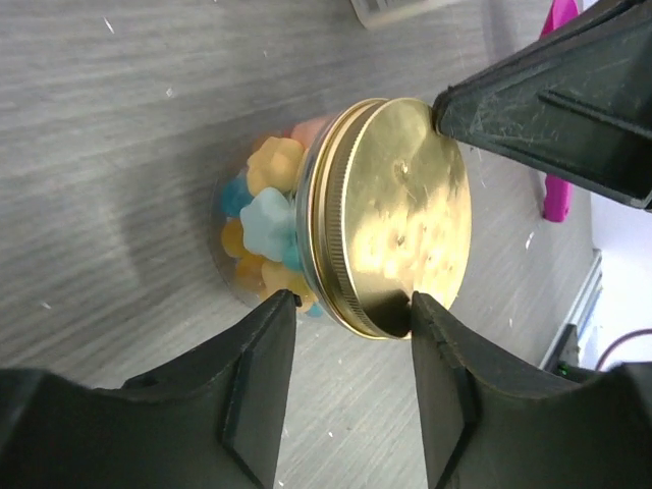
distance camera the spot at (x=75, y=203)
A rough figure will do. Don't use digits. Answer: five inches
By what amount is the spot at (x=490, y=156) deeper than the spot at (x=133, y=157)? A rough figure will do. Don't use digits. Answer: eight inches
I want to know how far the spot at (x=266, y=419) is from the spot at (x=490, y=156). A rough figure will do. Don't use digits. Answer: twelve inches
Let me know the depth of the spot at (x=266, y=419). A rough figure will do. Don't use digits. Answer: four inches
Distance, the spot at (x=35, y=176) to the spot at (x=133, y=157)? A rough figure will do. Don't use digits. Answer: one inch
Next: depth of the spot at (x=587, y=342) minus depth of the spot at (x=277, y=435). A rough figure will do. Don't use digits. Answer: twenty-one inches
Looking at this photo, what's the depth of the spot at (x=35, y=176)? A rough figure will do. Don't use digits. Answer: five inches
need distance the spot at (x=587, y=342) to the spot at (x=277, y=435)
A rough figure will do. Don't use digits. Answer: twenty-seven inches
